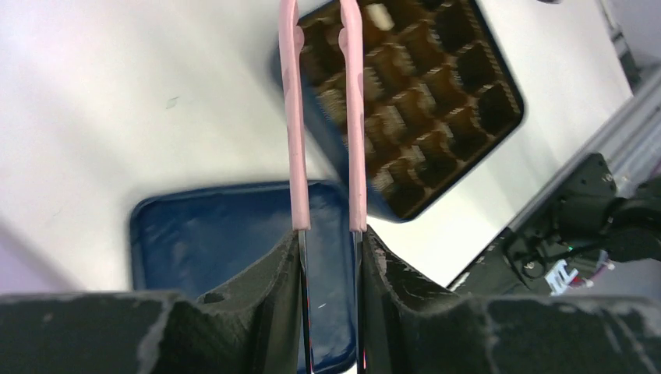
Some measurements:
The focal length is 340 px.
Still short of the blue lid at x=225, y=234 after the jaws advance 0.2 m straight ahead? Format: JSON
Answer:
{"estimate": false}
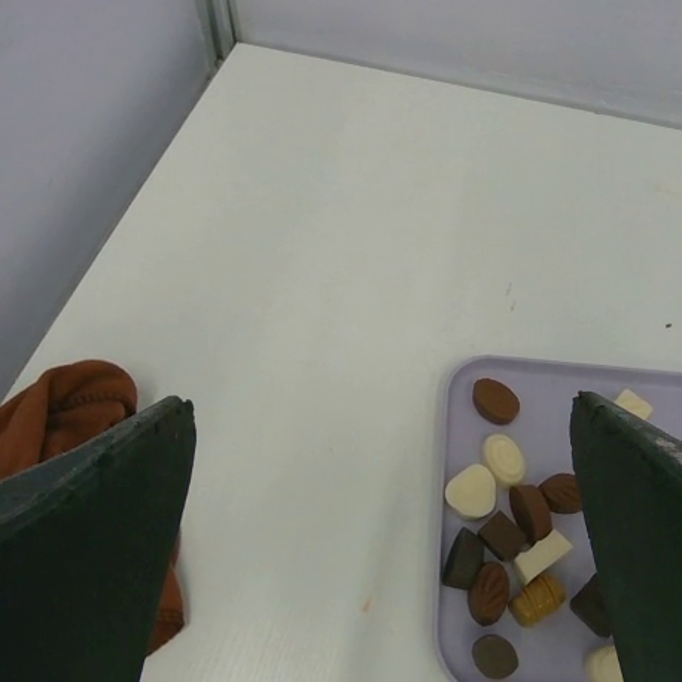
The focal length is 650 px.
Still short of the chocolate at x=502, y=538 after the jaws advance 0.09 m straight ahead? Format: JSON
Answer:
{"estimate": false}
